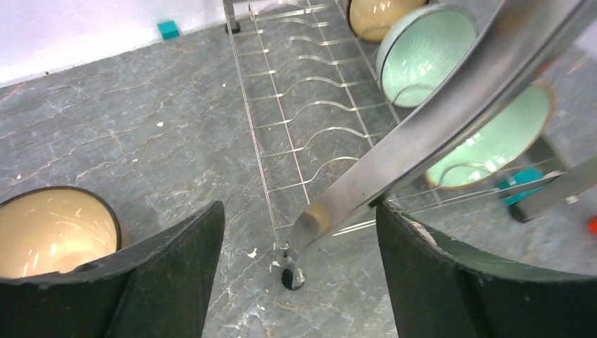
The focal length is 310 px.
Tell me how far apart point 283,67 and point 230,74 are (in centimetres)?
7.5

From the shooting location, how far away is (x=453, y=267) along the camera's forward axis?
0.238 ft

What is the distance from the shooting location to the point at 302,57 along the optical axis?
0.45 m

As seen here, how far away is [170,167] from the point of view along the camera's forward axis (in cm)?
34.9

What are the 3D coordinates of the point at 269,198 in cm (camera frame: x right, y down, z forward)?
(-3.7, 3.2, 33.5)

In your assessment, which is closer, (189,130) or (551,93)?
(551,93)

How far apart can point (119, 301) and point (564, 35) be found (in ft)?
0.39

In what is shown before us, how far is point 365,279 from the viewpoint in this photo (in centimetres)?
29.8

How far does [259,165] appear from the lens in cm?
35.4

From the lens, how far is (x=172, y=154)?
35.7cm

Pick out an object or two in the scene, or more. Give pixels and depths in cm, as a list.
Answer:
- tan bowl [49,232]: 27.5 cm
- table [105,127]: 37.2 cm
- dish rack [415,134]: 10.7 cm

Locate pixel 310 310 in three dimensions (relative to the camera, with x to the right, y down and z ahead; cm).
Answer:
(0.6, 13.1, 28.3)

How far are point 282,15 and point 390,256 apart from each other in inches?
18.47

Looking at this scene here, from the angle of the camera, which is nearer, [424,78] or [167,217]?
[167,217]

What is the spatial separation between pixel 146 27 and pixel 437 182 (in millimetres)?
459

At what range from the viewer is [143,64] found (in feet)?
1.40

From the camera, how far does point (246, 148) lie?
1.198ft

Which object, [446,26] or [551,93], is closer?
[551,93]
